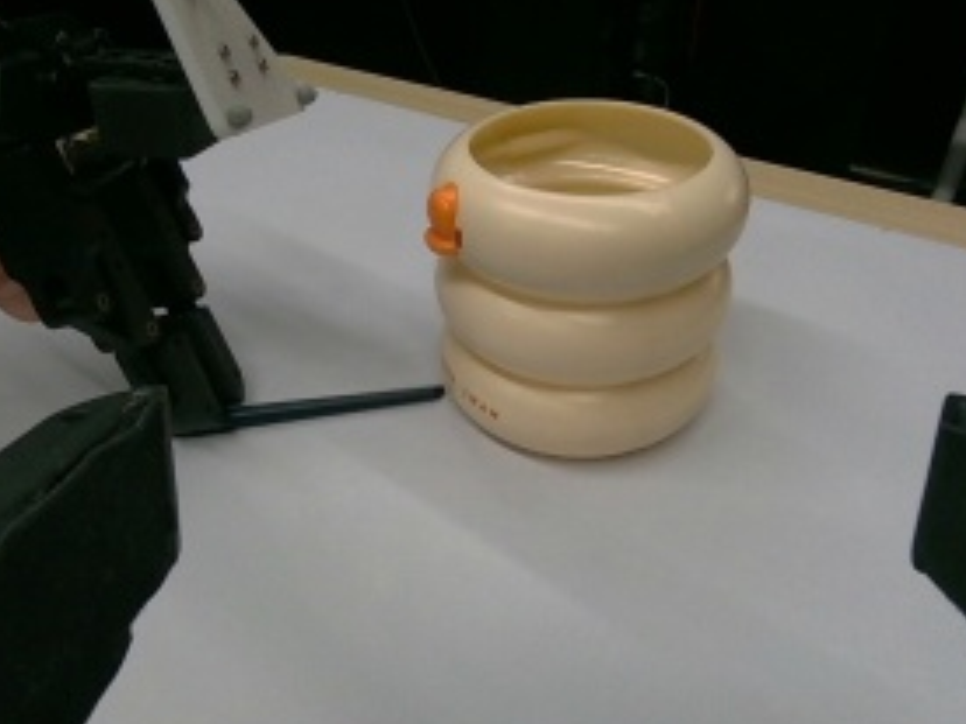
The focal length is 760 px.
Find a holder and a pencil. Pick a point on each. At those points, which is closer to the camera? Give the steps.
Holder: at (586, 285), depth ≈ 21.8 cm
Pencil: at (341, 403), depth ≈ 29.3 cm
Depths: 21.8 < 29.3
Closer to the camera: holder
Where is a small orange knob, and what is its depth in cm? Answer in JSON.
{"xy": [446, 218], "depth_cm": 22.9}
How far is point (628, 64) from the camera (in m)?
1.665
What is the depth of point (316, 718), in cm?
19.8
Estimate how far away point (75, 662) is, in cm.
6.8
